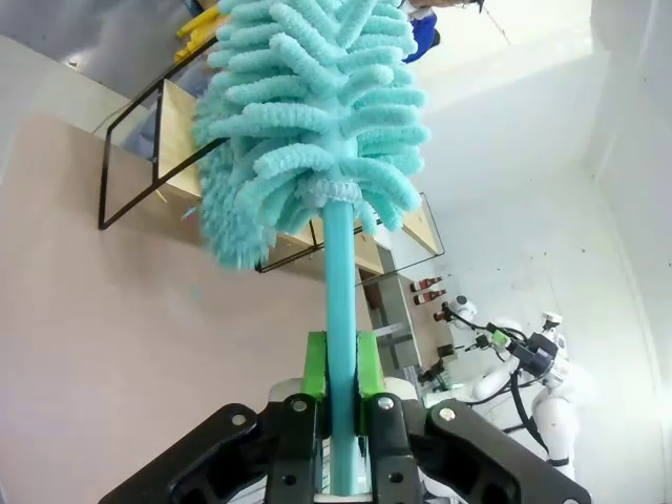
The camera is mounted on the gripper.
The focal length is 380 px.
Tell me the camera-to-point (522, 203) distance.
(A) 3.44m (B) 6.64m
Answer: A
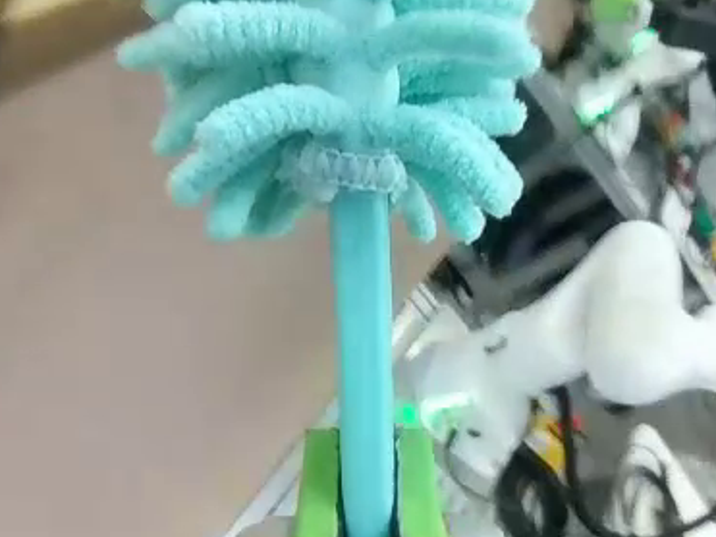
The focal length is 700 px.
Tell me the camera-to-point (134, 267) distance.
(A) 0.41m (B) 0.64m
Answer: B
